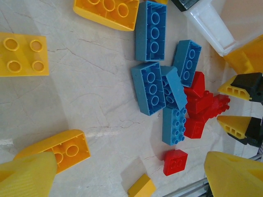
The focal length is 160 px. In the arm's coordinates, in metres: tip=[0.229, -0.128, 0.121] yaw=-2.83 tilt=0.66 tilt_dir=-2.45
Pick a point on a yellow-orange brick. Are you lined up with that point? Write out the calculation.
Yellow-orange brick: pixel (66, 149)
Where the gripper would land if lowered vertically: (73, 114)
Offset right in the image ~ -0.016 m
Offset up in the image ~ -0.027 m
Image right, in the arm's axes = (cos(yaw), sin(yaw)) = (cos(-2.83), sin(-2.83)) = (-0.952, -0.307)
Image up, in the arm's axes = (-sin(yaw), cos(yaw)) = (0.307, -0.952)
Move = offset right * image right + offset up * image up = -0.016 * (-0.952, -0.307) + (-0.027) * (0.307, -0.952) = (0.007, 0.031) m
New position = tip + move = (0.229, -0.128) + (0.007, 0.031) = (0.236, -0.097) m
Length of the move = sqrt(0.007**2 + 0.031**2) = 0.032 m
Lined up (within 0.02 m)? 0.032 >= 0.02, so no
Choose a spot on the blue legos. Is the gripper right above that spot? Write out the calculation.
Blue legos: pixel (150, 87)
Where the gripper would land if lowered vertically: (73, 114)
Offset right in the image ~ 0.089 m
Offset up in the image ~ 0.024 m
Image right, in the arm's axes = (cos(yaw), sin(yaw)) = (cos(-2.83), sin(-2.83)) = (-0.952, -0.307)
Image up, in the arm's axes = (-sin(yaw), cos(yaw)) = (0.307, -0.952)
Move = offset right * image right + offset up * image up = 0.089 * (-0.952, -0.307) + 0.024 * (0.307, -0.952) = (-0.077, -0.050) m
New position = tip + move = (0.229, -0.128) + (-0.077, -0.050) = (0.152, -0.178) m
Length of the move = sqrt((-0.077)**2 + (-0.050)**2) = 0.092 m
Lined up (within 0.02 m)? 0.092 >= 0.02, so no
